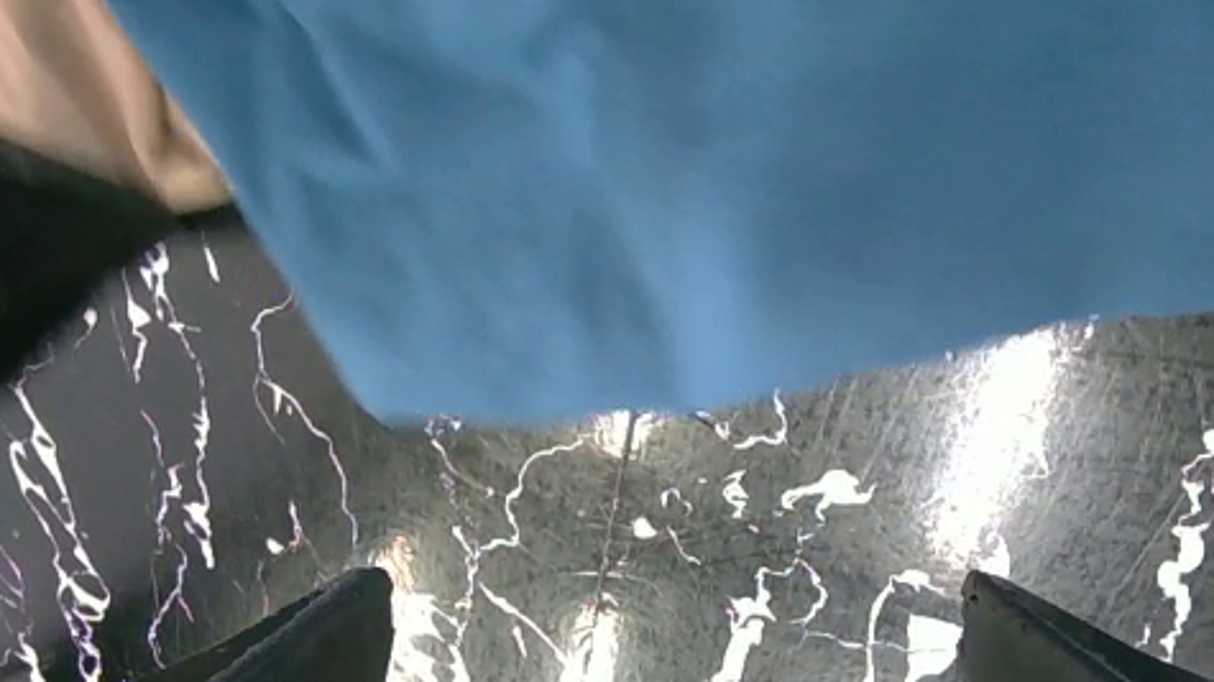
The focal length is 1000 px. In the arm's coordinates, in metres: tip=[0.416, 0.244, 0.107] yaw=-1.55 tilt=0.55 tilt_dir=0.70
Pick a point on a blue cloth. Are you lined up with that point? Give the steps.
Blue cloth: at (911, 44)
Where the gripper would land: (825, 378)
Error right in the picture ≈ 0.015 m
Error up in the picture ≈ 0.072 m
Picture right, in the arm's axes = (cos(yaw), sin(yaw)) = (cos(-1.55), sin(-1.55)) = (0.021, -1.000)
Picture up, in the arm's axes = (-sin(yaw), cos(yaw)) = (1.000, 0.021)
Move = error right * picture right + error up * picture up = 0.015 * (0.021, -1.000) + 0.072 * (1.000, 0.021) = (0.072, -0.013) m
Target = tip + move = (0.416, 0.244) + (0.072, -0.013) = (0.488, 0.231) m
Distance to move = sqrt(0.072^2 + (-0.013)^2) = 0.073 m
Lined up (within 0.02 m)? 0.073 >= 0.02, so no
